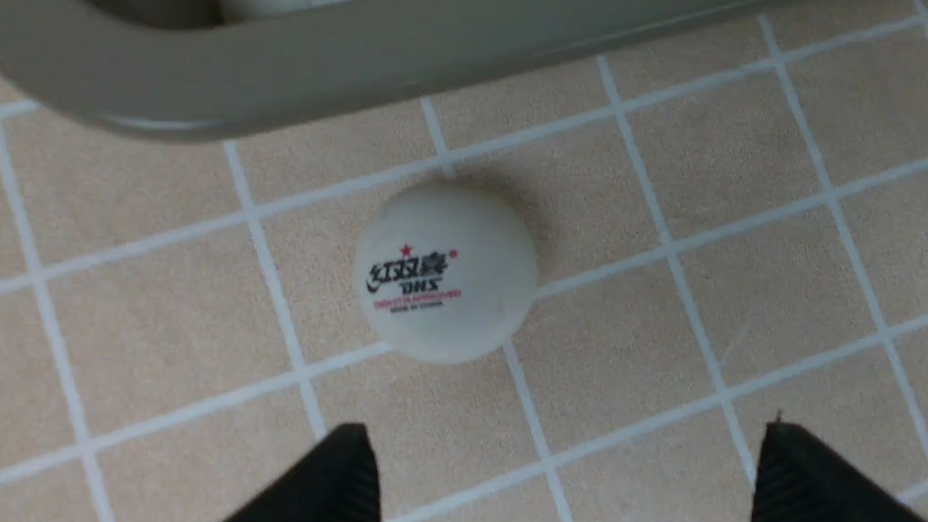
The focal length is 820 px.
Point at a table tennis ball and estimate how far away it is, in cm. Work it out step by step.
Pixel: (444, 264)
Endpoints: (391, 344), (501, 200)
Apparent size = √((501 − 391)² + (344 − 200)²) = 181 px
Actual size ≈ 3.8 cm
Distance = focal length × actual size / apparent size = 820 × 3.8 / 181 = 17.2 cm
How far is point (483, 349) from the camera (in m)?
0.175
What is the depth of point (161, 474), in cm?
18.5
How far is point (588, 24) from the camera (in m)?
0.124
